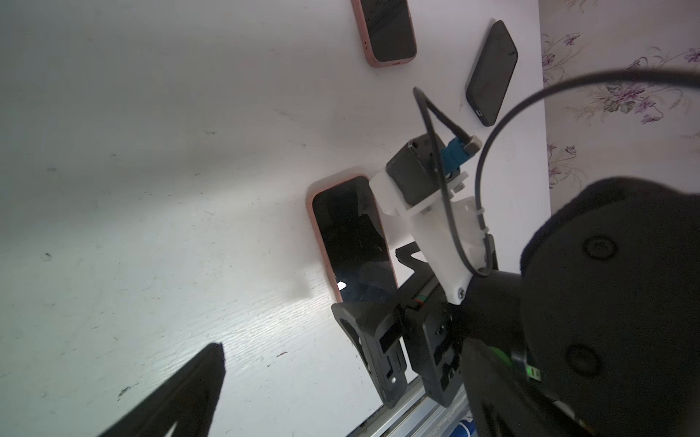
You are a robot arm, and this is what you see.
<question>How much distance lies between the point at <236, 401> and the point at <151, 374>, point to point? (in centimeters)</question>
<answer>7 cm</answer>
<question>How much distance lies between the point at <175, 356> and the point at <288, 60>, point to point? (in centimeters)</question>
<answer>24 cm</answer>
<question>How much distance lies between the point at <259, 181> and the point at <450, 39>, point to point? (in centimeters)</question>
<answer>33 cm</answer>
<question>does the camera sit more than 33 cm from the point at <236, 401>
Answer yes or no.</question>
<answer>No</answer>
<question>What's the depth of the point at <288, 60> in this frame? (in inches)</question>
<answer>9 in</answer>
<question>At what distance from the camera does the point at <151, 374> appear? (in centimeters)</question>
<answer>17 cm</answer>
